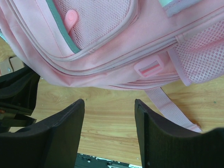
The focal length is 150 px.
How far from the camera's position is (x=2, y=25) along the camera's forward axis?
0.773ft

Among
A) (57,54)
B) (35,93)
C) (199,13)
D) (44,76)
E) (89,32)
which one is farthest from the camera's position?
(35,93)

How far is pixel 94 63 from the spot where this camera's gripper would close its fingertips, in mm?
56

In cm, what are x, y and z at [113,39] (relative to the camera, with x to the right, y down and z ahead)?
(0.2, -4.7, 15.8)

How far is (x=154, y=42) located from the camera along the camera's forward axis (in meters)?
0.141

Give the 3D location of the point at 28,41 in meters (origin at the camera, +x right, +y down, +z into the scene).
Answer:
(-0.128, -0.065, 0.232)

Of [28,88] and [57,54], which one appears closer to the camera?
[57,54]

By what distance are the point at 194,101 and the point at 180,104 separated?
22 mm

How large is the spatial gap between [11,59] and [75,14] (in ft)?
0.965

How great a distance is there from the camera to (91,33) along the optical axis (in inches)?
6.34

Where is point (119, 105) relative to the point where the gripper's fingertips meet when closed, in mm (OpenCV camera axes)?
(17, 23, 145)

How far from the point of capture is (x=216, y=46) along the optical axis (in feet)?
0.409

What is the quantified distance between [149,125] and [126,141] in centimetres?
25.1

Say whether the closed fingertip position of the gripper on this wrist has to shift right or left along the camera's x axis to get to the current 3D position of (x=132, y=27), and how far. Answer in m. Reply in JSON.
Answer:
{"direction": "right", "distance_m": 0.023}

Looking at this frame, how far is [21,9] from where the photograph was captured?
0.650 feet

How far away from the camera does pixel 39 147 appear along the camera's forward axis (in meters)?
0.061

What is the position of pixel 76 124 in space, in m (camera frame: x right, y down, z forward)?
(-0.027, 0.031, 0.116)

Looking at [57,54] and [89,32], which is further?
[57,54]

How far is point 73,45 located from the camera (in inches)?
6.67

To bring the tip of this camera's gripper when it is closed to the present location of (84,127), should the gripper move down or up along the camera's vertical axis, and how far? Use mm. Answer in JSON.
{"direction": "down", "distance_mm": 85}

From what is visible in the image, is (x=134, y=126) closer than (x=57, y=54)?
No

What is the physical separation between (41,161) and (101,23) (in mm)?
132

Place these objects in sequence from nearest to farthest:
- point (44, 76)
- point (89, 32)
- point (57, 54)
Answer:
point (89, 32)
point (57, 54)
point (44, 76)

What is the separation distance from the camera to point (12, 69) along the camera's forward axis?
1.247ft

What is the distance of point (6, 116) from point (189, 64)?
0.227m

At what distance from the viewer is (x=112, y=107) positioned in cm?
30.5

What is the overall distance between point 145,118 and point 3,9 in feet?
0.882
